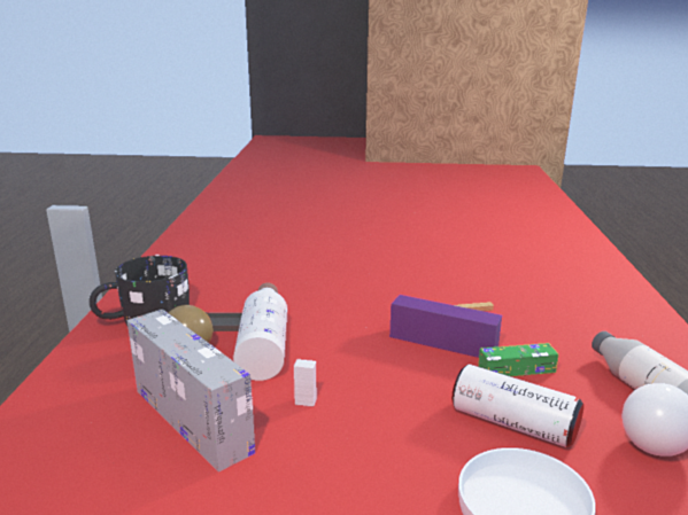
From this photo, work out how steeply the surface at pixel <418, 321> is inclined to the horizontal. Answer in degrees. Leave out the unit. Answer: 90
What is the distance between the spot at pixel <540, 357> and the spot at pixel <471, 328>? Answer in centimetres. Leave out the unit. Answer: 9.3
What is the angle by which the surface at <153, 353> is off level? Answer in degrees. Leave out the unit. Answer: 90
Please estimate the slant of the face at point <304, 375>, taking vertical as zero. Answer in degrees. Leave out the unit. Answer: 0
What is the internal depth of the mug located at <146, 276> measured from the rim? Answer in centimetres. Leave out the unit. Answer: 7.7
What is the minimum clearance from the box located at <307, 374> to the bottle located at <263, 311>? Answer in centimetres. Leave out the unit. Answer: 4.3
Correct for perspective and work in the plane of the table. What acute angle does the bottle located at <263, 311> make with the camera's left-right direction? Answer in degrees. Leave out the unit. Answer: 87
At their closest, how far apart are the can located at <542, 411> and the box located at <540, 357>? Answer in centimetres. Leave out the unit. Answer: 4.4
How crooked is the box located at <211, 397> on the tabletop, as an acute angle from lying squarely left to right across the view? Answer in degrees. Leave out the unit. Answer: 49
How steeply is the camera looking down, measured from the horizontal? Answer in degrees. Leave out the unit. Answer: 22
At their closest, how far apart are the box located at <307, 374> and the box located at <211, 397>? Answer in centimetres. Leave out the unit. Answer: 8.4
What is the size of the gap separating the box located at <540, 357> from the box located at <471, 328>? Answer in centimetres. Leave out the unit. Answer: 1.1
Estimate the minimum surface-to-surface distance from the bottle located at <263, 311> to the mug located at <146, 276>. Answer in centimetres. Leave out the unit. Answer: 8.9
